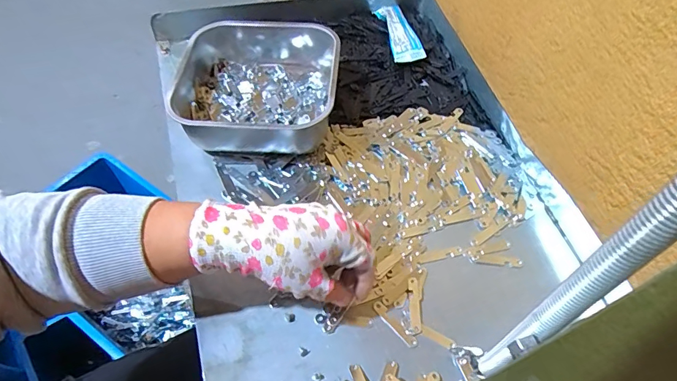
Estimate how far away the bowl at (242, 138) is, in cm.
50.6
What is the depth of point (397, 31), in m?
0.595
